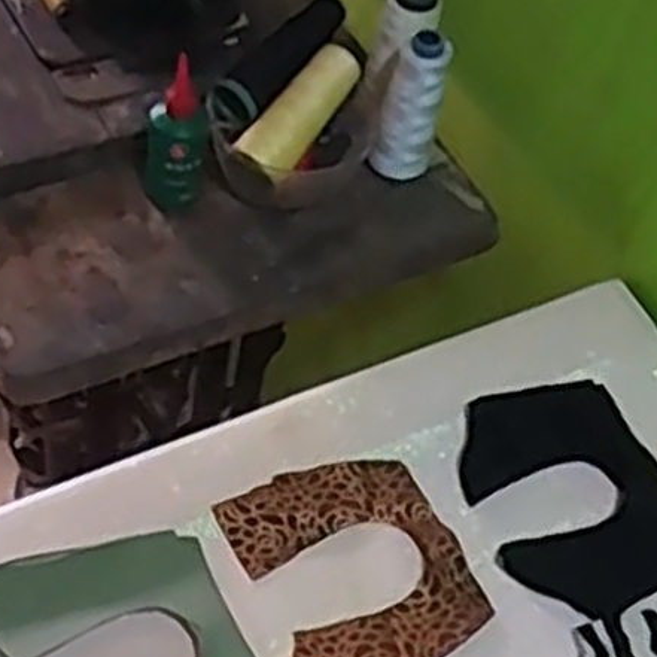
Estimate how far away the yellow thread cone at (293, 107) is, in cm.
82.9
